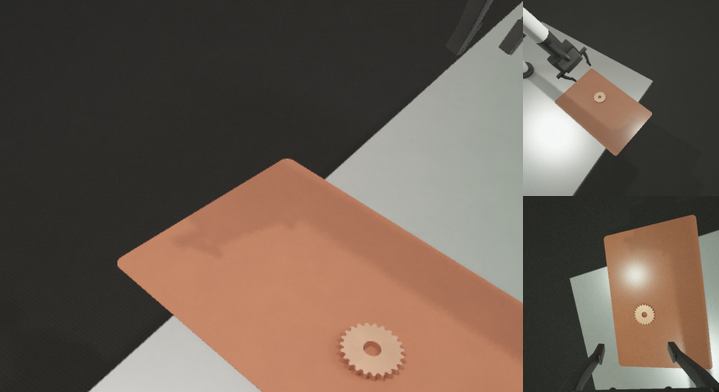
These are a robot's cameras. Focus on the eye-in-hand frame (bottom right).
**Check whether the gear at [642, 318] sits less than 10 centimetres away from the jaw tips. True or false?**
false

